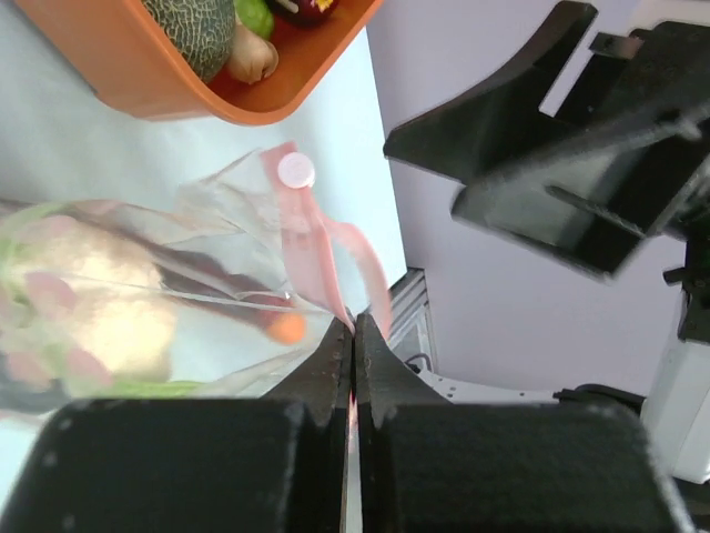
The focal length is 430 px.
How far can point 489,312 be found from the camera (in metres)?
0.85

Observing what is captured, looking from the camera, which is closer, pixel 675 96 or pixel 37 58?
pixel 675 96

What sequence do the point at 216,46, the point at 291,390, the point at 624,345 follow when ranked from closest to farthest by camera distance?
the point at 291,390
the point at 216,46
the point at 624,345

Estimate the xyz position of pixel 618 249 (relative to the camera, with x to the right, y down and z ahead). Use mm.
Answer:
(104, -6, 165)

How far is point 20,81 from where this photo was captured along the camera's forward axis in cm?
34.0

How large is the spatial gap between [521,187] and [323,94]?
0.52 metres

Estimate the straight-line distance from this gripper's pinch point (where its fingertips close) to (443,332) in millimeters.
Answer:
822

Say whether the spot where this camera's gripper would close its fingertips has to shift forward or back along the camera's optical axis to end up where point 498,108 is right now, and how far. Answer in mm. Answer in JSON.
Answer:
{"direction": "forward", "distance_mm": 69}

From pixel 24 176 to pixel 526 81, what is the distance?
0.38 m

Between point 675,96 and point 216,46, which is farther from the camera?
point 216,46

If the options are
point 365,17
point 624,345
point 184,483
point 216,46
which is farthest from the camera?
point 624,345

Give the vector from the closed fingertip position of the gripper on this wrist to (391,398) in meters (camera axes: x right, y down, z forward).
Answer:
(0.009, 0.007, -0.071)

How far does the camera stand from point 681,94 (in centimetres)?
15.7

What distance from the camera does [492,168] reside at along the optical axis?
0.23 m

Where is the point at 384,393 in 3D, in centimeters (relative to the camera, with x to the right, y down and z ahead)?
(0.6, 2.4, 8.0)

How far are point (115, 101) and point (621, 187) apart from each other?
38.4 centimetres

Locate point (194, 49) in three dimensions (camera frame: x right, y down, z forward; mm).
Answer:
(-117, -159, 319)

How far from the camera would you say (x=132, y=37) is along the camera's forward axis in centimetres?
27.2

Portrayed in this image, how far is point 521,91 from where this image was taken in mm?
216

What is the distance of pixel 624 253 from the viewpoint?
16.4cm

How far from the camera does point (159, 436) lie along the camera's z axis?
0.03 m

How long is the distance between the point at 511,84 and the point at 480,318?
2.311 feet

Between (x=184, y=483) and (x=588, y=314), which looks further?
(x=588, y=314)

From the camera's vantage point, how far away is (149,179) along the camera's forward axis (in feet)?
1.41

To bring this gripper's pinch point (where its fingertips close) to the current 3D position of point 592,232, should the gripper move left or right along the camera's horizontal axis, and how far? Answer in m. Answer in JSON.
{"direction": "right", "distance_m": 0.098}

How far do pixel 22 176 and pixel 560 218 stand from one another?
39.5cm

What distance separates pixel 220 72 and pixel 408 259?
1.945 ft
